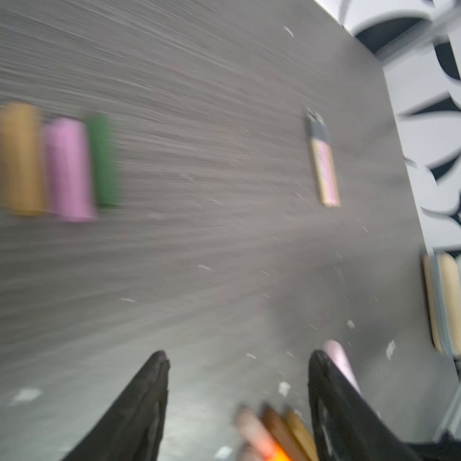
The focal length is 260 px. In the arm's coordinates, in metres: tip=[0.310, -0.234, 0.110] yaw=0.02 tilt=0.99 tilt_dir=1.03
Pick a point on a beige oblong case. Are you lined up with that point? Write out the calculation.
Beige oblong case: pixel (15, 120)
Spot straight below the gripper: (137, 344)
Error right in the picture ≈ -0.084 m
Error up in the picture ≈ 0.112 m
Picture right, in the arm's axes = (cos(yaw), sin(yaw)) = (cos(0.02), sin(0.02)) = (1.000, 0.020)
Picture up, in the arm's axes = (-sin(yaw), cos(yaw)) = (-0.020, 1.000)
Move = error right · picture right + error up · picture up = -0.084 · (1.000, 0.020) + 0.112 · (-0.020, 1.000) = (-0.086, 0.110) m
New position = tip + move = (0.310, -0.234) + (-0.086, 0.110) = (0.224, -0.124) m
Length of the move = √((-0.086)² + 0.110²) = 0.140 m
Lined up (within 0.02 m)? 0.140 ≥ 0.02, so no
